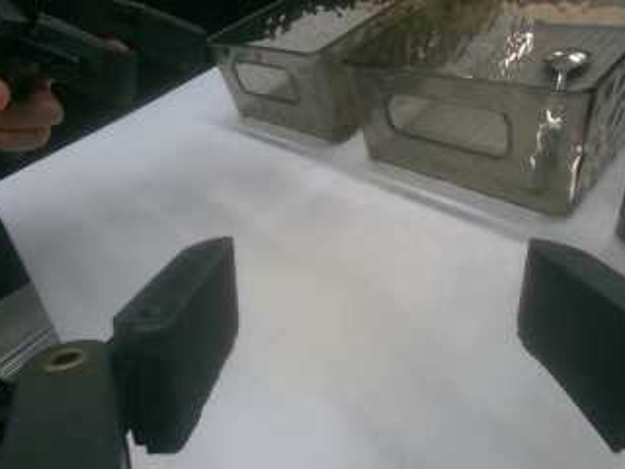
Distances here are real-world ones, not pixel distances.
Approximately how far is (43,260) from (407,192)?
0.937 ft

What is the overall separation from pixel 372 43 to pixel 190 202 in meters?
0.183

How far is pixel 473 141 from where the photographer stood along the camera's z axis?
0.296 m

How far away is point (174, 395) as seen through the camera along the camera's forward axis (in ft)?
0.226

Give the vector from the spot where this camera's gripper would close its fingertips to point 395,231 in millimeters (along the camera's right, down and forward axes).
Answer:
(35, -10, 146)

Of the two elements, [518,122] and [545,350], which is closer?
[545,350]

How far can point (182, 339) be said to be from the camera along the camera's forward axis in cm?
7.1

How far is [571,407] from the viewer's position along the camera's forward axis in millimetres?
161

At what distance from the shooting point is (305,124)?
360mm

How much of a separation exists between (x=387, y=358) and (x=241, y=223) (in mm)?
154

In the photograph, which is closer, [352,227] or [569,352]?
[569,352]

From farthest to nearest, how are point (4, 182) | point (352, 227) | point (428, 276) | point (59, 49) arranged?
point (4, 182), point (352, 227), point (428, 276), point (59, 49)

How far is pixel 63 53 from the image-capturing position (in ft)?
0.612

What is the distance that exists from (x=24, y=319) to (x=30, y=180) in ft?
3.557

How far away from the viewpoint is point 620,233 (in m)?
0.206

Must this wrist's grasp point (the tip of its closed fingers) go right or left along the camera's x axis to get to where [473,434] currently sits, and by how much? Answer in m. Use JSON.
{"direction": "right", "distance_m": 0.048}

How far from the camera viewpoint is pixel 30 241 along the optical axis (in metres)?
0.372

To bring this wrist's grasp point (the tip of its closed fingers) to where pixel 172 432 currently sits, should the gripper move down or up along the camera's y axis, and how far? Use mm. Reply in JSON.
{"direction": "down", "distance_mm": 24}

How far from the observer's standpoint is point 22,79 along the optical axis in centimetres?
24.8

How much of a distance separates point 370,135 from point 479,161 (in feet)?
0.288

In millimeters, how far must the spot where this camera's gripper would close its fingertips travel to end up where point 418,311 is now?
112

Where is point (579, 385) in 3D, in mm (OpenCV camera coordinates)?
(48, 27, 74)

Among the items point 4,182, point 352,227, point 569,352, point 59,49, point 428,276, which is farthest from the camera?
point 4,182

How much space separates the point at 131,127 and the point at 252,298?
330 mm

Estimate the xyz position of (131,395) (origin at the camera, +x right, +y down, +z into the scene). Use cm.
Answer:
(-2.8, 2.5, 6.8)

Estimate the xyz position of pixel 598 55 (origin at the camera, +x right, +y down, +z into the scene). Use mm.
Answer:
(238, -149, 336)

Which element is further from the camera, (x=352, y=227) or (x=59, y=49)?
(x=352, y=227)
